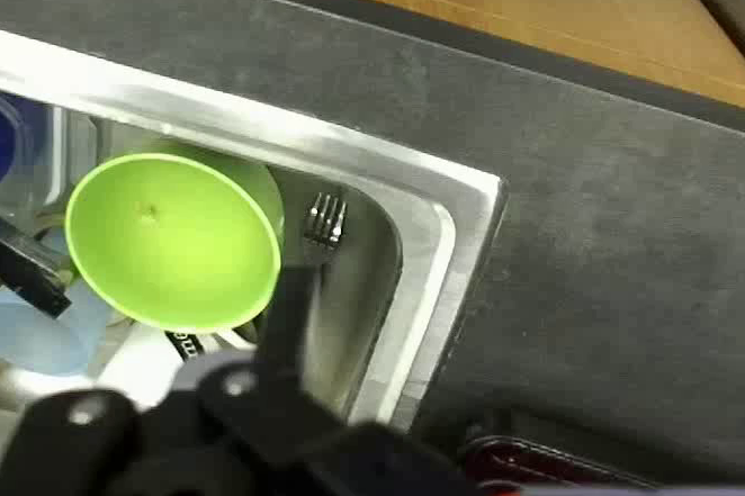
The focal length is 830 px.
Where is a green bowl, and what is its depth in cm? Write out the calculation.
Position in the image: (176, 208)
Edge pixels: (66, 210), (280, 263)
Size in the image = sqrt((280 - 66)^2 + (263 - 210)^2) = 220 px
Physical size: about 14.7 cm
Depth = focal length * physical size / size in the image = 830 * 14.7 / 220 = 55.5 cm
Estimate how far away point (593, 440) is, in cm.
52.5
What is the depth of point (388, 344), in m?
0.509
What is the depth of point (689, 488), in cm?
52.6
